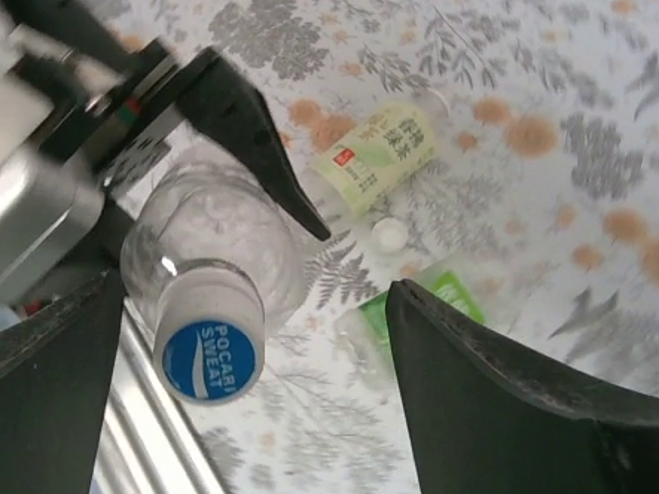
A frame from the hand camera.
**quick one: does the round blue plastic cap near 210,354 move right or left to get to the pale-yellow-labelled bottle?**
right

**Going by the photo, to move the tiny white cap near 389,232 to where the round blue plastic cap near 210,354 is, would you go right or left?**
left

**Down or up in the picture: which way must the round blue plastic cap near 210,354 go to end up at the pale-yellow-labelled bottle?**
up

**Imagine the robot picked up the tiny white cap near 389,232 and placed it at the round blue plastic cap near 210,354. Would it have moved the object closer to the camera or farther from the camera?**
closer

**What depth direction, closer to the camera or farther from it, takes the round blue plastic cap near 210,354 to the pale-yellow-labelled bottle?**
farther

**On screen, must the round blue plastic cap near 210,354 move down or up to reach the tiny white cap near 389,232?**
up

